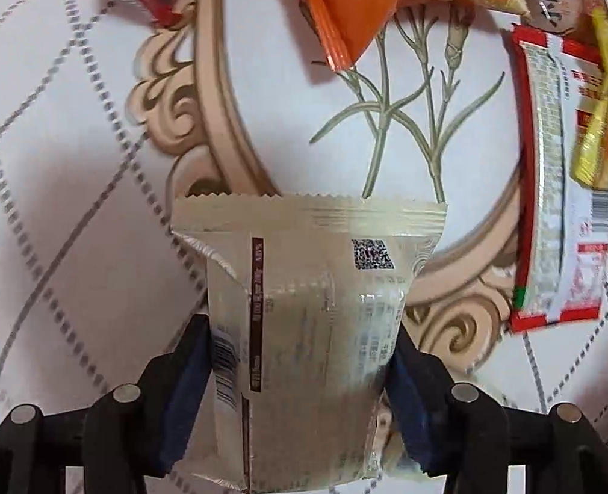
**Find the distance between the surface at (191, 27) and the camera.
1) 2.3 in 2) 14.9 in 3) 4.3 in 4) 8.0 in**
3

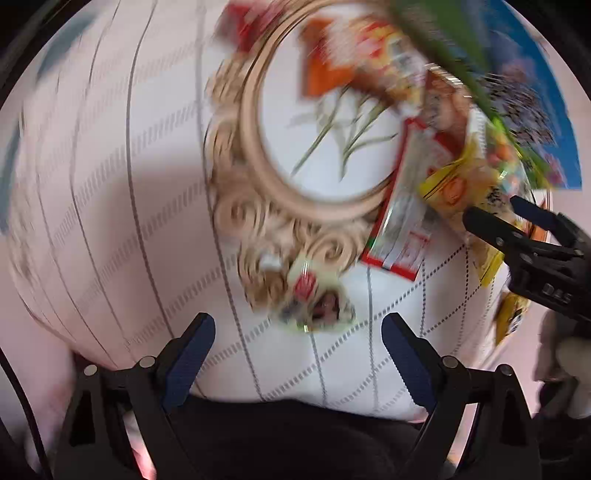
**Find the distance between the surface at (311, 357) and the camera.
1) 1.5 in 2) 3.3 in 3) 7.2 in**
3

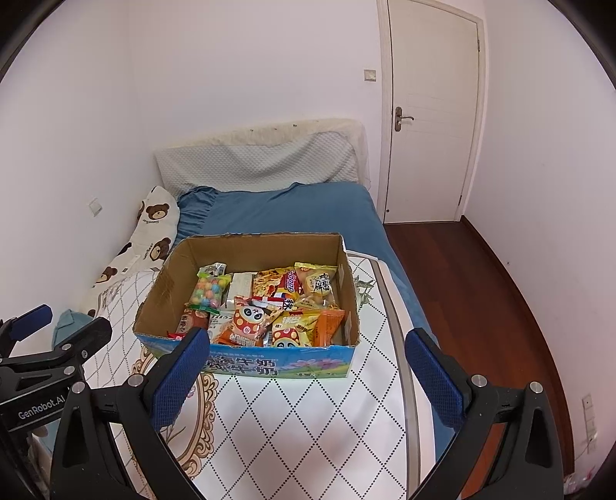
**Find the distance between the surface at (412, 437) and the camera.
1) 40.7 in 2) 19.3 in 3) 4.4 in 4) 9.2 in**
4

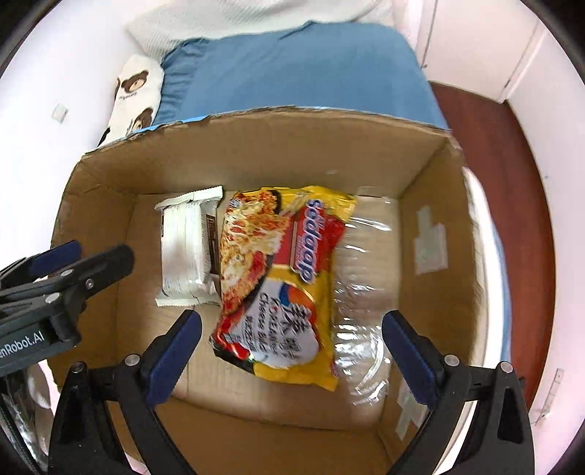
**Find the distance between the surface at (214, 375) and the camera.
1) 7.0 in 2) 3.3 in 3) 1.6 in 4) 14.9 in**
1

